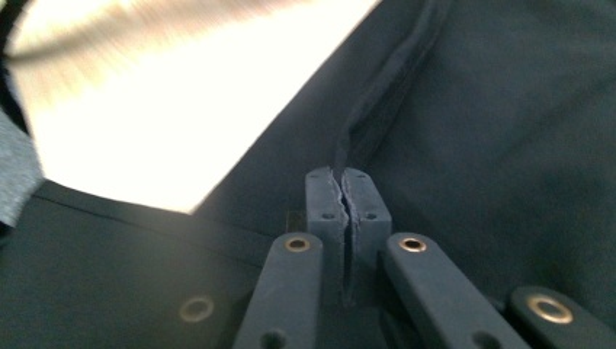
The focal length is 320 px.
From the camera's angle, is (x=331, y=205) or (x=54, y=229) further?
(x=54, y=229)

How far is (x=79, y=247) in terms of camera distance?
4.87 inches

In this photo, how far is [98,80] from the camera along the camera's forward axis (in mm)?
179

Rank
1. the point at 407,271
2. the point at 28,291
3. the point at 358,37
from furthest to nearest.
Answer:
the point at 358,37, the point at 28,291, the point at 407,271

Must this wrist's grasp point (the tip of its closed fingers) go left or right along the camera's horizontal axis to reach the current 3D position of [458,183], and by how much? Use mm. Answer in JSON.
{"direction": "right", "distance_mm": 55}

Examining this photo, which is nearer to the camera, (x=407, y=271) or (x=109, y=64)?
(x=407, y=271)

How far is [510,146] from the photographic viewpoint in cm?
14.1

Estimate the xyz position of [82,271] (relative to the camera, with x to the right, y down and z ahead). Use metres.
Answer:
(-0.085, 0.037, 0.118)

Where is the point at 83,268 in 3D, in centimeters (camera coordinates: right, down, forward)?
(-8.5, 3.6, 11.9)

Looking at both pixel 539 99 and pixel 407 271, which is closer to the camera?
pixel 407 271

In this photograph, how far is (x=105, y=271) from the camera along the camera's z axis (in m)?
0.117

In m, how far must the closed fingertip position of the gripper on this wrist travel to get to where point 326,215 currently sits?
0.032

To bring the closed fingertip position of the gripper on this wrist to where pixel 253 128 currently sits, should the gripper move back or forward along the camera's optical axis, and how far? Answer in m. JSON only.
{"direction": "forward", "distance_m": 0.040}

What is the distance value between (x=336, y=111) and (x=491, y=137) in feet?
0.240

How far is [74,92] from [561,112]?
25.3 centimetres

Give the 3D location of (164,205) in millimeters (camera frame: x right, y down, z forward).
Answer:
(-59, 13, 130)

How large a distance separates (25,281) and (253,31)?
6.29 inches

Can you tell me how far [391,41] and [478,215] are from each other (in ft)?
0.348

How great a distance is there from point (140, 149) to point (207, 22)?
0.092 m

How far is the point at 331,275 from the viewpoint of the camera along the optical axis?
0.084 m

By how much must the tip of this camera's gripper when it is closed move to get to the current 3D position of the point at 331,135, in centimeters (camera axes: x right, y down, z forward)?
(0.3, -2.4, 3.5)

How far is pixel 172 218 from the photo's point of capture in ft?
0.429

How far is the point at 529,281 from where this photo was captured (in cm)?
10.9

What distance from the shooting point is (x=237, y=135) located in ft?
0.499

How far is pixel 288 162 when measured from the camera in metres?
0.142

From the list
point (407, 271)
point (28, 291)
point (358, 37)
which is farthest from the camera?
point (358, 37)
